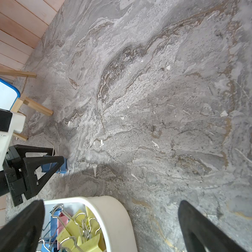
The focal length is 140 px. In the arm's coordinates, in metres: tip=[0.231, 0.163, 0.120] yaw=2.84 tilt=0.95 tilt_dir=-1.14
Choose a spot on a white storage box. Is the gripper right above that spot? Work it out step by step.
White storage box: at (114, 212)
Going straight down, the gripper lands at: (112, 207)
Gap right in the picture ≈ -0.061 m
Gap up in the picture ≈ -0.035 m
Picture right, in the arm's axes = (cos(yaw), sin(yaw)) = (cos(2.84), sin(2.84)) = (-0.955, 0.297)
Picture up, in the arm's axes = (-sin(yaw), cos(yaw)) = (-0.297, -0.955)
Move = gap right × picture right + gap up × picture up = -0.061 × (-0.955, 0.297) + (-0.035) × (-0.297, -0.955) = (0.069, 0.015) m
New position = tip + move = (0.231, 0.163) + (0.069, 0.015) = (0.300, 0.178) m
Distance to move = √(0.069² + 0.015²) = 0.071 m
Lined up (within 0.02 m)? 0.071 ≥ 0.02, so no
